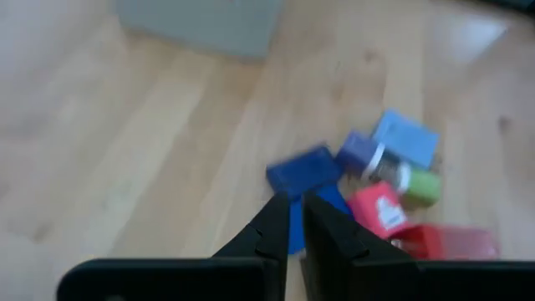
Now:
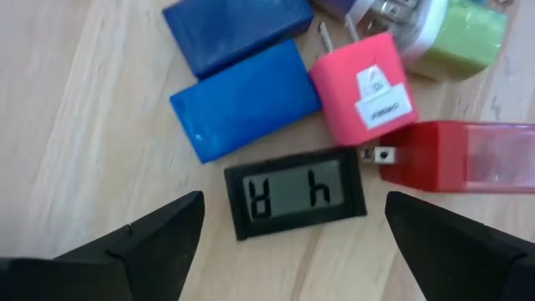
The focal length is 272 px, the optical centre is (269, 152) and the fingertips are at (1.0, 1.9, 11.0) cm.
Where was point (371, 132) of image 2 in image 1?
[388, 231]
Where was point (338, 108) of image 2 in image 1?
[368, 218]
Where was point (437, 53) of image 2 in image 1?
[411, 193]
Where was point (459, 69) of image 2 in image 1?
[424, 202]
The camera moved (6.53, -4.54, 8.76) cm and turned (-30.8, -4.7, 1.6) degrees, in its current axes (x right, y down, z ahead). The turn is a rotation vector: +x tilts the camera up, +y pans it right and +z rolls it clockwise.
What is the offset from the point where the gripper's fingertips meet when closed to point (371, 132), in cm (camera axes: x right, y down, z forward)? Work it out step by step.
Same point in image 1: (388, 231)
Lens distortion: small
With the camera's turn undone = (388, 231) rotated by (30.8, 4.7, -1.6) degrees = (415, 77)
Shift in y = 77 - 132 = -55 px
Pixels from centre = 77 - 152 = -75 px
Depth = (focal length · move down - pixels from centre · move ahead) / shift = (272 · (-4.54) - (-75) · 8.76) / (-55) = (-1234.88 - (-657)) / (-55) = -577.88 / (-55) = 10.5 cm
Right of the camera = (x - centre x) · depth / focal length = (371 - 269) · 10.5 / 272 = 3.9 cm
Down from the camera = (y - centre y) · depth / focal length = (132 - 152) · 10.5 / 272 = -0.8 cm
Offset = (right, down, depth) - fingertips = (3.9, -0.8, 10.5) - (1.0, 1.9, 11.0) = (2.9, -2.7, -0.5) cm
Between the fingers? no
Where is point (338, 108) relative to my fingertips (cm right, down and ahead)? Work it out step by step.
Same point in image 1: (368, 218)
Lens distortion: small
With the camera's turn undone = (368, 218) rotated by (30.8, 4.7, -1.6) degrees = (397, 64)
Shift in x = 397 - 338 = 59 px
Pixels from centre = 397 - 269 = 128 px
Depth = (focal length · move right - pixels from centre · move ahead) / shift = (272 · 6.53 - 128 · 8.76) / 59 = (1776.16 - 1121.28) / 59 = 654.88 / 59 = 11.1 cm
Right of the camera = (x - centre x) · depth / focal length = (338 - 269) · 11.1 / 272 = 2.8 cm
Down from the camera = (y - centre y) · depth / focal length = (108 - 152) · 11.1 / 272 = -1.8 cm
Offset = (right, down, depth) - fingertips = (2.8, -1.8, 11.1) - (1.0, 1.9, 11.0) = (1.8, -3.7, 0.1) cm
Between the fingers? no
